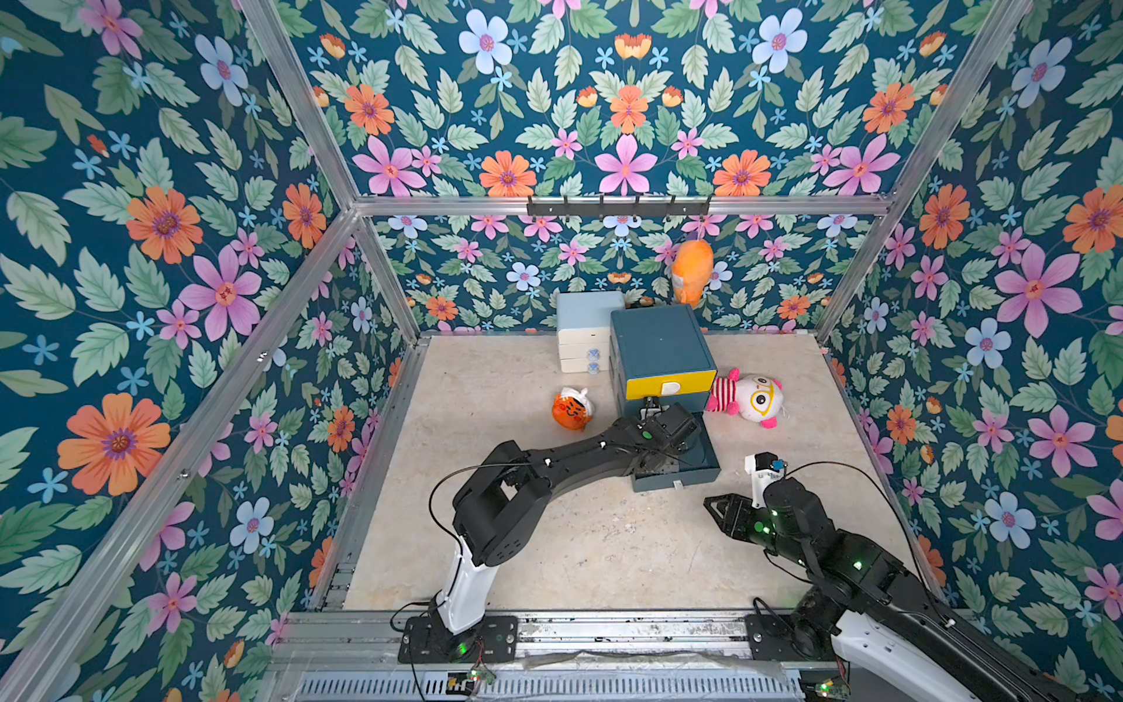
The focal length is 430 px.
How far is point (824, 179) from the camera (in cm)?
92.5
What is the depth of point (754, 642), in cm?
74.8
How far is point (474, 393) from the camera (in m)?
1.105
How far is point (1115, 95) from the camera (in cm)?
56.4
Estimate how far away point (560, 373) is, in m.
1.129
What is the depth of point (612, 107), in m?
0.811
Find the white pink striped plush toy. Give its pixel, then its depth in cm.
(760, 399), 99.1 cm
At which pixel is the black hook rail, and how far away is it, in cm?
(565, 209), 93.8 cm
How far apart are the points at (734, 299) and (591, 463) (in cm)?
79.6
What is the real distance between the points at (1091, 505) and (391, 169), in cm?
131.7
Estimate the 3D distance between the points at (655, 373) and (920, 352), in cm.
57.5
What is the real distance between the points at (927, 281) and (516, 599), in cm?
103.9
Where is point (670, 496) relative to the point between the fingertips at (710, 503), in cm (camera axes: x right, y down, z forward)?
-4.7, 3.0, 14.7
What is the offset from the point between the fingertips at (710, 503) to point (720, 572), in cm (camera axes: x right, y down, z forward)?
3.3, 14.9, 5.1
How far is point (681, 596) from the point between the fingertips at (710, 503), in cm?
18.9
